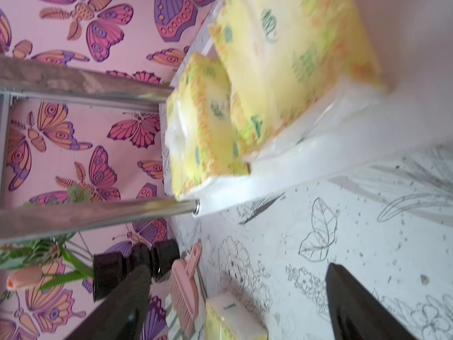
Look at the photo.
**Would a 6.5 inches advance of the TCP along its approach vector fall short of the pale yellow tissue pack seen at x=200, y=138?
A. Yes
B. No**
B. No

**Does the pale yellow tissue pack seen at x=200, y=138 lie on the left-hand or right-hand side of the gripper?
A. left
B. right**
A. left

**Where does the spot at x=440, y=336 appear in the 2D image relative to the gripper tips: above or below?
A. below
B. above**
A. below

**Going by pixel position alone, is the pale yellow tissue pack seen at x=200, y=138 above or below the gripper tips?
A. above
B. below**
A. above

